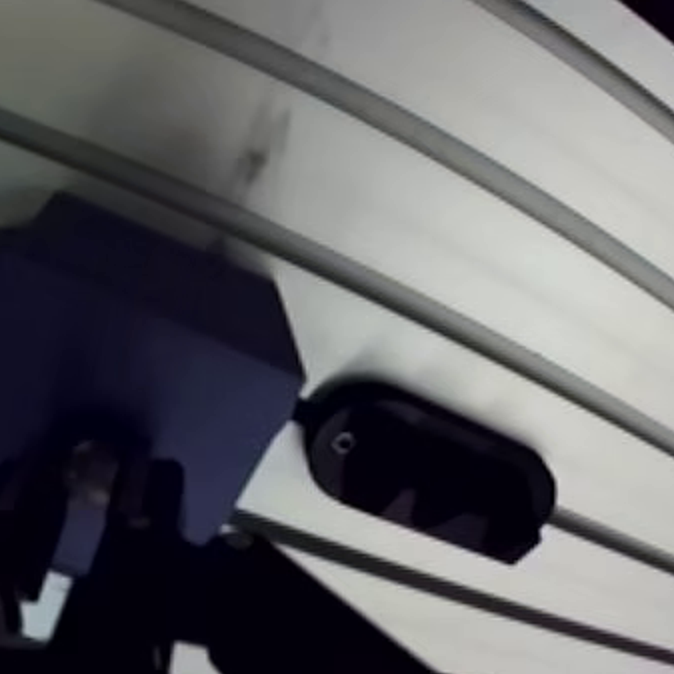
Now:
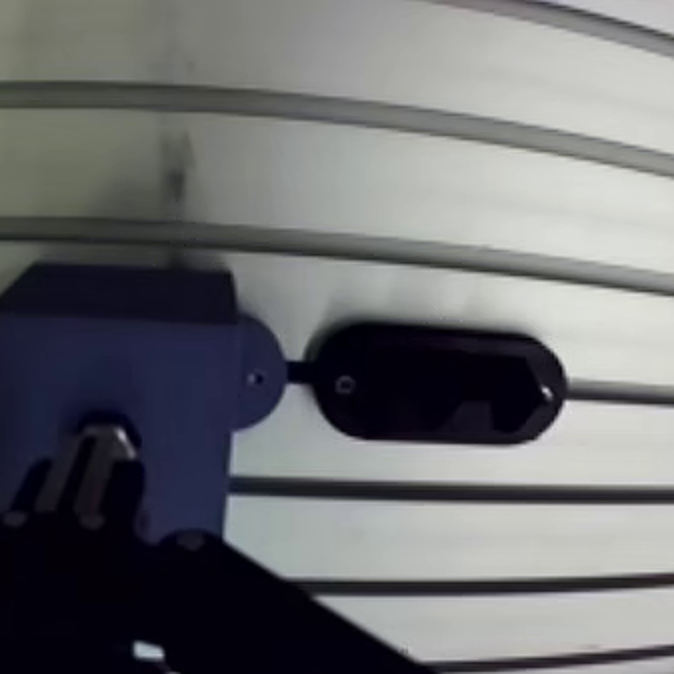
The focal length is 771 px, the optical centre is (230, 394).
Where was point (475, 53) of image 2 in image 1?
[614, 156]
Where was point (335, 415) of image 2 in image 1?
[319, 467]
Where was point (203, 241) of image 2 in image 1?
[256, 236]
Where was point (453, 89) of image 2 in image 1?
[577, 183]
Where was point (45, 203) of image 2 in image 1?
[96, 127]
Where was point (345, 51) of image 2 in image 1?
[492, 98]
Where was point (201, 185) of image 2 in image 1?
[279, 175]
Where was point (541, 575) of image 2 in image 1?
[442, 670]
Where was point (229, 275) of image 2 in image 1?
[273, 285]
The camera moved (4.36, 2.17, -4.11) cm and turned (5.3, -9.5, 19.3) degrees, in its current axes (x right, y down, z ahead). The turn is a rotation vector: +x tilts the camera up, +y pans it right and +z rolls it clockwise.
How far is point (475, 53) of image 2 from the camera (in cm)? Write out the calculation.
In image 1: (614, 156)
Lens distortion: too large to triangulate
Estimated depth: about 25.1 cm
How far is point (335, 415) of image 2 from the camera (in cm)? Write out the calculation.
In image 1: (319, 467)
Lens distortion: small
Without the rotation = (319, 467) rotated by (-5.3, 9.5, -19.3) degrees = (484, 485)
Parallax in x = 484 - 335 = 149 px
Pixels from centre = 484 - 230 = 254 px
Depth = (focal length * move right - pixels from centre * move ahead) / parallax = (771 * 4.36 - 254 * (-4.11)) / 149 = (3361.56 - (-1043.94)) / 149 = 4405.5 / 149 = 29.6 cm
